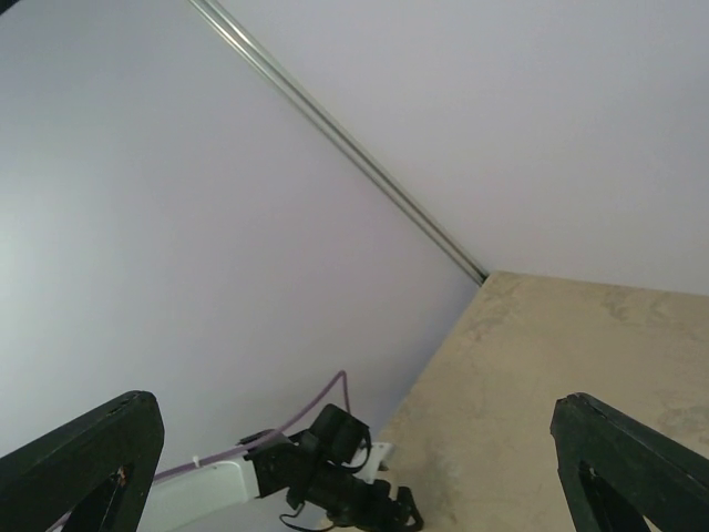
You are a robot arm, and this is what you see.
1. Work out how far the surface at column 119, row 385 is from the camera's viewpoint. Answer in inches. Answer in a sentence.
The surface at column 119, row 385 has a depth from the camera of 29.2 inches.
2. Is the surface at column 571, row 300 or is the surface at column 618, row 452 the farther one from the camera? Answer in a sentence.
Of the surface at column 571, row 300 and the surface at column 618, row 452, the camera is farther from the surface at column 571, row 300.
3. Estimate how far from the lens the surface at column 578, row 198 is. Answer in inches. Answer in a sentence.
The picture puts the surface at column 578, row 198 at a depth of 22.3 inches.
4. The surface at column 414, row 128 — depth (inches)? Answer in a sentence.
The estimated depth of the surface at column 414, row 128 from the camera is 26.9 inches.
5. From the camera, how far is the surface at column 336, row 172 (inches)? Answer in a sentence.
In this image, the depth of the surface at column 336, row 172 is roughly 33.7 inches.
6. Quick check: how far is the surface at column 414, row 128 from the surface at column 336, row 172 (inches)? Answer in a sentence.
The 3D distance between the surface at column 414, row 128 and the surface at column 336, row 172 comes to 8.6 inches.
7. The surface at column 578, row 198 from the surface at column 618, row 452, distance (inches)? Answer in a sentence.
The distance of the surface at column 578, row 198 from the surface at column 618, row 452 is about 22.3 inches.
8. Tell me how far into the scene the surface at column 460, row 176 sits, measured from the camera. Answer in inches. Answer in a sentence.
The surface at column 460, row 176 appears at a camera distance of 28.2 inches.
